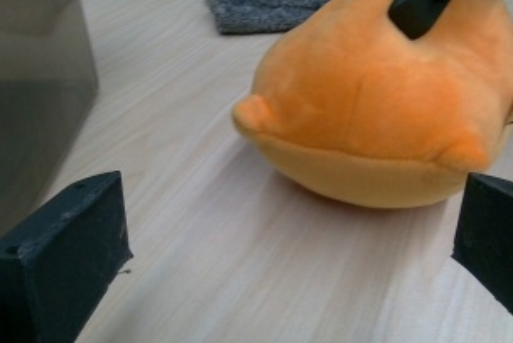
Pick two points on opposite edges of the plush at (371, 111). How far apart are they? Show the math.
True span ≈ 12.4 cm
Endpoints: (287, 174), (506, 14)
Span in pixels = √((506 − 287)² + (174 − 14)²) = 271 px
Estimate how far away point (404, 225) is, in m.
0.195
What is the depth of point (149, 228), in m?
0.195
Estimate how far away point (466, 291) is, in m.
0.168
